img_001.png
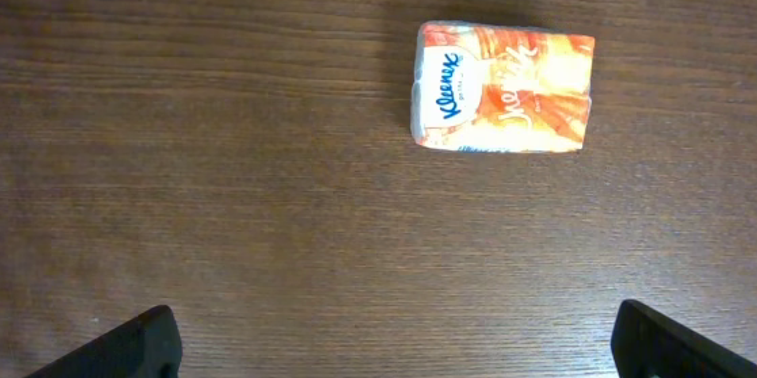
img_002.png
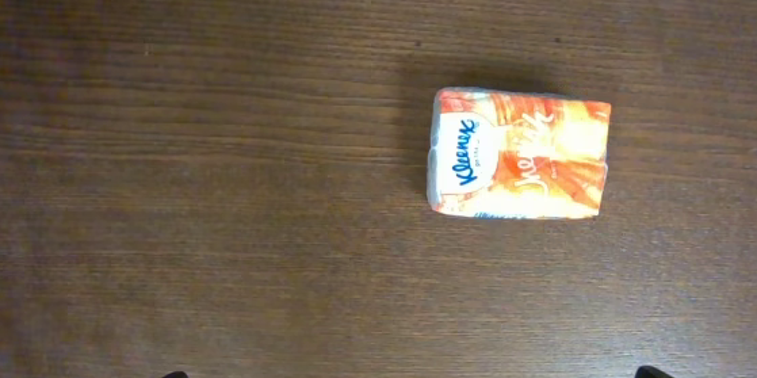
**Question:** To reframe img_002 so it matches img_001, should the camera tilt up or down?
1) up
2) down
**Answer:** 2) down

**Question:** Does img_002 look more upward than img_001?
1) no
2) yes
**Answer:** 2) yes

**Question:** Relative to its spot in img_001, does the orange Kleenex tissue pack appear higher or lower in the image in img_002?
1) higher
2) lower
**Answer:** 2) lower

